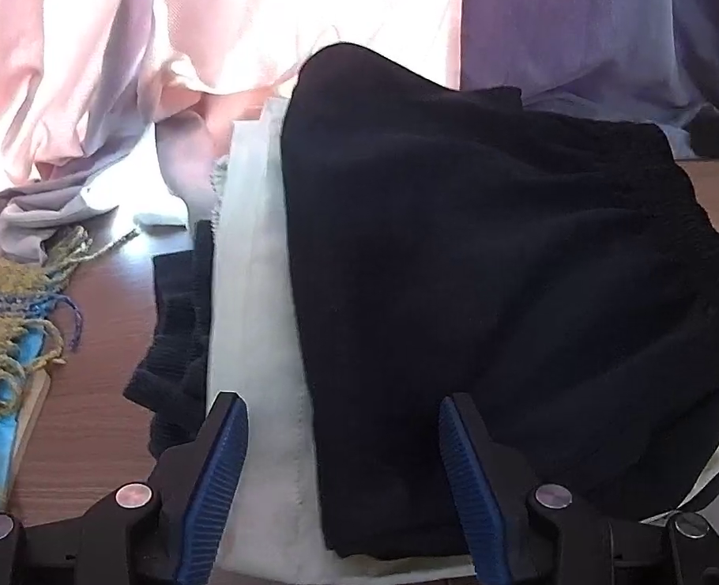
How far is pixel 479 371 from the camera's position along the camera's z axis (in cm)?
12.6

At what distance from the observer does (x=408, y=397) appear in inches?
4.70

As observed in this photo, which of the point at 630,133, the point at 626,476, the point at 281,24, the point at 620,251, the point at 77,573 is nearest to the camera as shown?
the point at 77,573

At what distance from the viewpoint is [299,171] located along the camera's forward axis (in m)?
0.153

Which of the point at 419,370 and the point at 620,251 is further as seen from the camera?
the point at 620,251

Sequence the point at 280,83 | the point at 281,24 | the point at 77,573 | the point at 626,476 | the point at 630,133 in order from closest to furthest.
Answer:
1. the point at 77,573
2. the point at 626,476
3. the point at 630,133
4. the point at 281,24
5. the point at 280,83

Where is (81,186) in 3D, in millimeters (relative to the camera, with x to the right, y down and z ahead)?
(-292, -110, 440)

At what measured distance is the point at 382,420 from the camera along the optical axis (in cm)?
11.4

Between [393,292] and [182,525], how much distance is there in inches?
3.28

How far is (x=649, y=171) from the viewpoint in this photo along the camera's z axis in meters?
0.173

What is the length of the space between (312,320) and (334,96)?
9.9 centimetres

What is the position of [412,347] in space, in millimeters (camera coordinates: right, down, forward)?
(14, 14, 126)

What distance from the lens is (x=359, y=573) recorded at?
0.106 m

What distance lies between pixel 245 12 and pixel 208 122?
0.141 meters

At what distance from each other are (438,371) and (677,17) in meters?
0.636

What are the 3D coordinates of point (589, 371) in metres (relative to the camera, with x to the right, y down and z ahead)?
(0.066, 0.023, 0.127)

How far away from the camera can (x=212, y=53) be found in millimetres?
319

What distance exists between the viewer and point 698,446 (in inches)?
4.59

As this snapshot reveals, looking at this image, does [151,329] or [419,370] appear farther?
[151,329]

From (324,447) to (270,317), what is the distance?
41mm

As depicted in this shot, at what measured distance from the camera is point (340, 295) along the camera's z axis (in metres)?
0.129

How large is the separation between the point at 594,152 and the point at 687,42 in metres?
0.529
